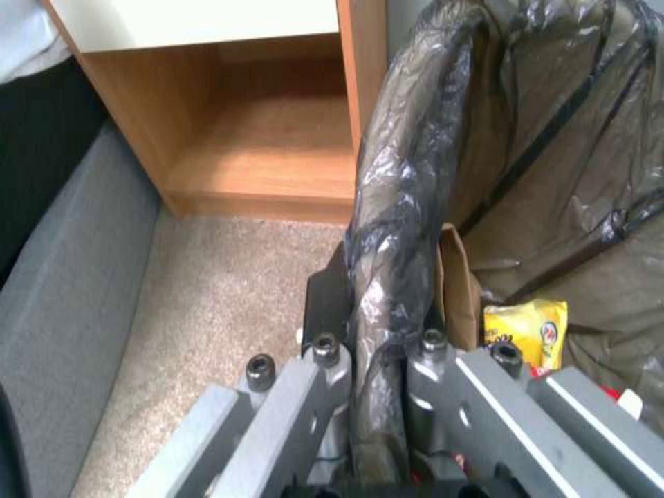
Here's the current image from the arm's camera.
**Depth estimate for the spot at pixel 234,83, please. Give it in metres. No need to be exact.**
0.74 metres, roughly.

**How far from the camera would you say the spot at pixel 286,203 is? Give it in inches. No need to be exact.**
Around 24 inches.

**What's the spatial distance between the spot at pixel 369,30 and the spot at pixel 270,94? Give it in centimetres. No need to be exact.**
That's roughly 33 centimetres.

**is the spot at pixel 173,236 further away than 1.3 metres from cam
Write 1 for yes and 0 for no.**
0

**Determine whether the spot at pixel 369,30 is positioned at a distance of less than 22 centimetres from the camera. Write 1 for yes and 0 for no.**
0

